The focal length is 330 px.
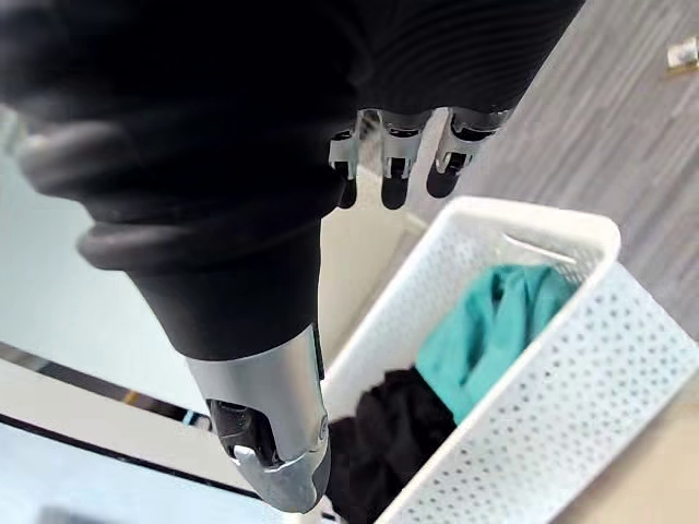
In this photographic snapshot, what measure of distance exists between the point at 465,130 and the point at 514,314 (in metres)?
0.221

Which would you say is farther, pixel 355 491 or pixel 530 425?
pixel 355 491

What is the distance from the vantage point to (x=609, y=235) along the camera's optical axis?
0.192 meters

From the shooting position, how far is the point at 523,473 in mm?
232

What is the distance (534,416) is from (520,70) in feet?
0.750

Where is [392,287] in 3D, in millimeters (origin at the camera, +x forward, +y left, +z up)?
(391, -61, -16)

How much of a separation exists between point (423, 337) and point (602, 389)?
0.199 metres

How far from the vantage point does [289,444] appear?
7.0 centimetres

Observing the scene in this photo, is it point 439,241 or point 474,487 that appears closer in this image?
point 474,487

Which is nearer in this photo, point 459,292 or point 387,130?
point 387,130

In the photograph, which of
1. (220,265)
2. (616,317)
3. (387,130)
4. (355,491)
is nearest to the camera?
(220,265)

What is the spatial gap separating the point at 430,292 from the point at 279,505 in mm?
332

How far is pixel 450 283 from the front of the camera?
390 millimetres

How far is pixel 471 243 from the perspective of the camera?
0.374 meters

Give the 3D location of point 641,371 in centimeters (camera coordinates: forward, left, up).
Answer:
(21.7, -20.0, -6.5)

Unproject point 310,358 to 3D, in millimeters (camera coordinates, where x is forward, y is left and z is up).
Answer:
(66, 6, -17)

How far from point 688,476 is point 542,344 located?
131 mm

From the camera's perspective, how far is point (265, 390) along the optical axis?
6.1 cm

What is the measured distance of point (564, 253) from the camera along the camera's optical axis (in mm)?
244

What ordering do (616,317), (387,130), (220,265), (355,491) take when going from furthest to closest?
(355,491) > (616,317) > (387,130) > (220,265)

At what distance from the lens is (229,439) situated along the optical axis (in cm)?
6.8

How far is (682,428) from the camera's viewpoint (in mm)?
219
